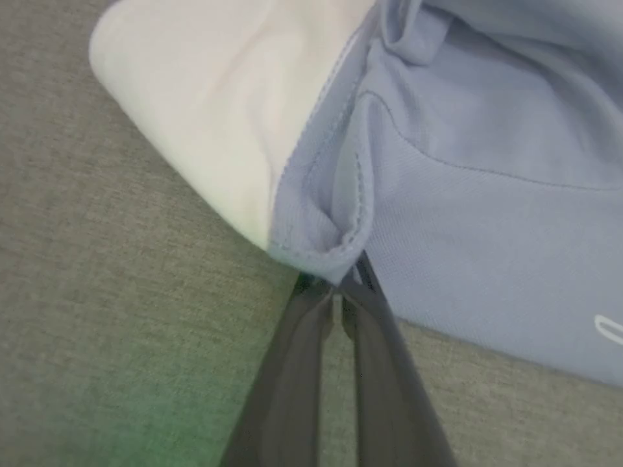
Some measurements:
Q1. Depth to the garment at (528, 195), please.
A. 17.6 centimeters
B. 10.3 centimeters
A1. B

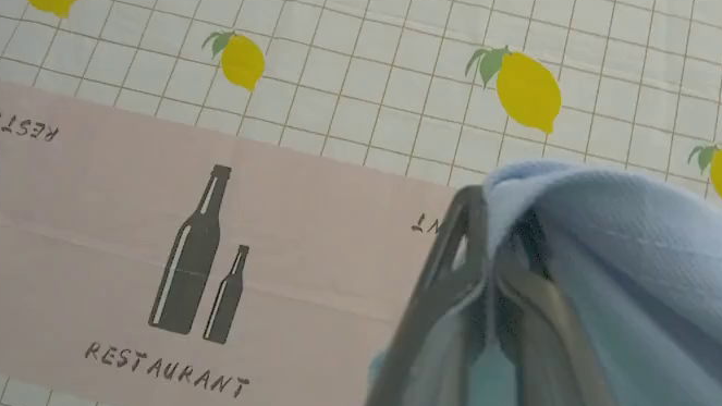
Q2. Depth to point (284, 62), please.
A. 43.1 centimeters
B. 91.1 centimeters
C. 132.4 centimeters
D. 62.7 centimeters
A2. D

